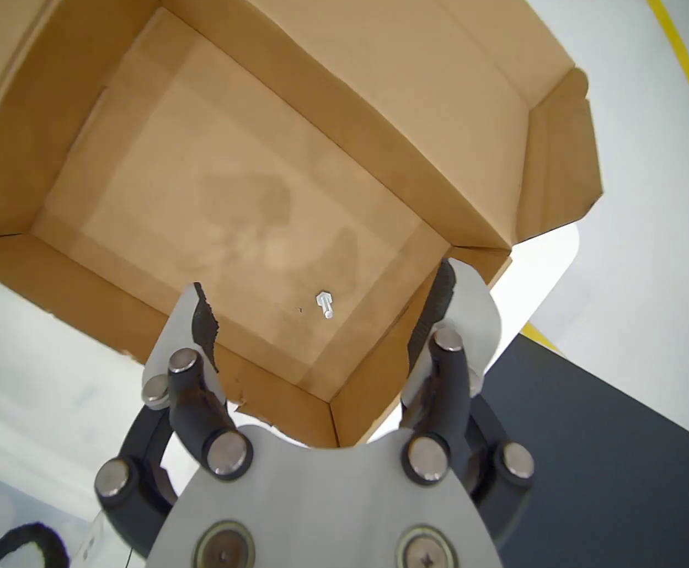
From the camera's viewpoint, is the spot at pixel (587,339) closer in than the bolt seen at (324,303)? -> No
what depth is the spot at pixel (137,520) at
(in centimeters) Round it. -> ~6 centimeters
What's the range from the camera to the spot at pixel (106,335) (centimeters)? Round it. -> ~16 centimeters
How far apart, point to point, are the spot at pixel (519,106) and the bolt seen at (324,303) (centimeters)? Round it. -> ~29 centimeters
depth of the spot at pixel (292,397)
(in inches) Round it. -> ~10 inches
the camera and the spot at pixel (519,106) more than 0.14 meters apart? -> Yes
